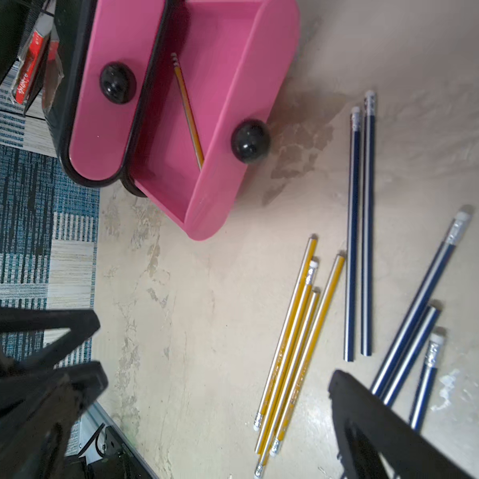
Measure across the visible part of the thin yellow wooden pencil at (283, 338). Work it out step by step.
Physical size ≈ 19.6 cm
Edges: (256, 431), (314, 235)
Size in the image = sqrt((314 - 256)^2 + (431 - 235)^2) = 204 px
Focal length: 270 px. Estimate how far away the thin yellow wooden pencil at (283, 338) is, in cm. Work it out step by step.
Distance from the camera = focal length * physical size / size in the image = 270 * 19.6 / 204 = 25.9 cm
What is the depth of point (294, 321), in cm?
25.0
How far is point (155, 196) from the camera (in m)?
0.29
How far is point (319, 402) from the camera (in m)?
0.23
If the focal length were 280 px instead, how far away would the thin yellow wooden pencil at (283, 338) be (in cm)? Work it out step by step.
Distance from the camera = focal length * physical size / size in the image = 280 * 19.6 / 204 = 26.9 cm
